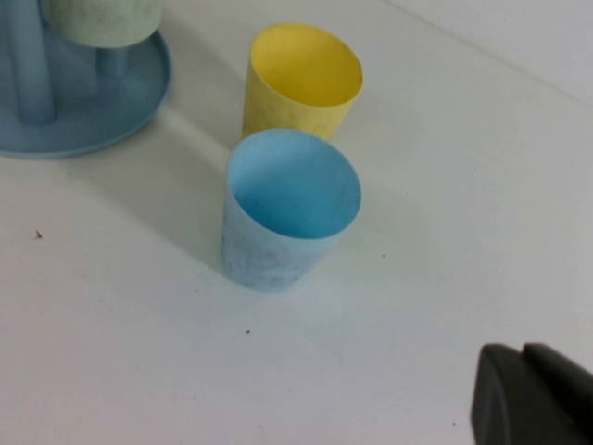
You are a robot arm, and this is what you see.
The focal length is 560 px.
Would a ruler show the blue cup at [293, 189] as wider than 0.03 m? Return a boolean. True
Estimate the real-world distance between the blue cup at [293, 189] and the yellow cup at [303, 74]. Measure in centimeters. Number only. 9.8
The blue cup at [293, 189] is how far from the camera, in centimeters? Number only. 35.4
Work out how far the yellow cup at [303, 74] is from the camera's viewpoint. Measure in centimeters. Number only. 40.1
